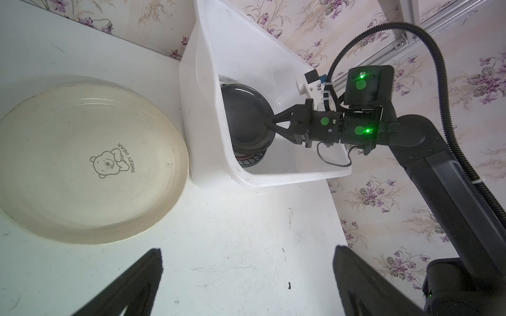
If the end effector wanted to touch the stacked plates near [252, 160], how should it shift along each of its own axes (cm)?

In the end effector's own frame, reaching the stacked plates near [252, 160] takes a move of 0.9 cm to the right, 8.5 cm down and 26.4 cm forward.

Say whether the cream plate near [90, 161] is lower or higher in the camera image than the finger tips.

In the camera image, the cream plate near [90, 161] appears higher than the finger tips.

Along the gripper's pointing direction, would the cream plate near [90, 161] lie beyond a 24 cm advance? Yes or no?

No.

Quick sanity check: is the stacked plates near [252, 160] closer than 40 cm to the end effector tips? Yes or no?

Yes.

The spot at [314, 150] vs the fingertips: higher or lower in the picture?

The spot at [314, 150] is higher in the picture.

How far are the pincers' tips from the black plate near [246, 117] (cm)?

Measured at the fingertips, my distance to the black plate near [246, 117] is 32.2 cm.

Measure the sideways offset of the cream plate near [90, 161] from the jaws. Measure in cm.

To line the gripper up with the cream plate near [90, 161], it needs to move 20.5 cm to the left.

